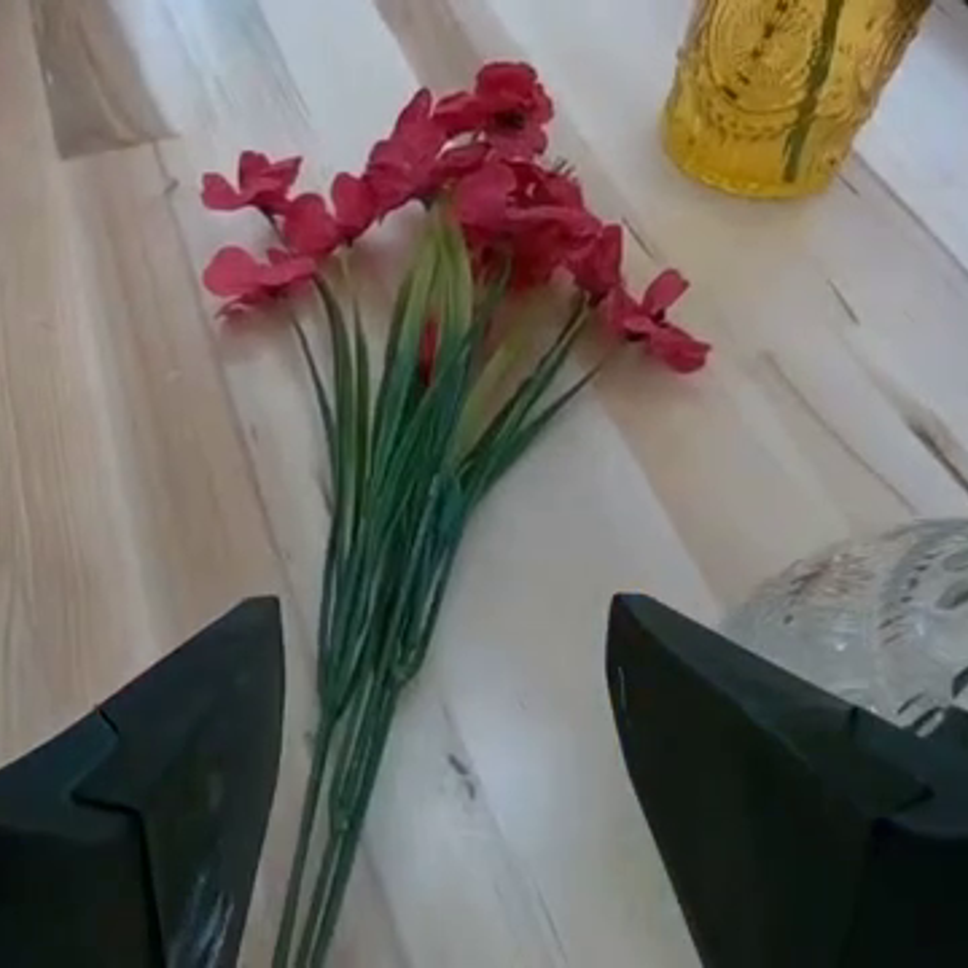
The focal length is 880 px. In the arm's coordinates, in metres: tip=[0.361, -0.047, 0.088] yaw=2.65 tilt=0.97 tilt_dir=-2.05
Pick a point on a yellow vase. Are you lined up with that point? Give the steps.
Yellow vase: pixel (789, 63)
Spot straight below the gripper: (425, 832)
Error right in the picture ≈ 0.109 m
Error up in the picture ≈ 0.200 m
Picture right, in the arm's axes = (cos(yaw), sin(yaw)) = (cos(2.65), sin(2.65)) = (-0.882, 0.472)
Picture up, in the arm's axes = (-sin(yaw), cos(yaw)) = (-0.472, -0.882)
Move = error right × picture right + error up × picture up = 0.109 × (-0.882, 0.472) + 0.200 × (-0.472, -0.882) = (-0.191, -0.125) m
New position = tip + move = (0.361, -0.047) + (-0.191, -0.125) = (0.170, -0.172) m
Length of the move = √((-0.191)² + (-0.125)²) = 0.228 m
Lined up (within 0.02 m)? 0.228 ≥ 0.02, so no
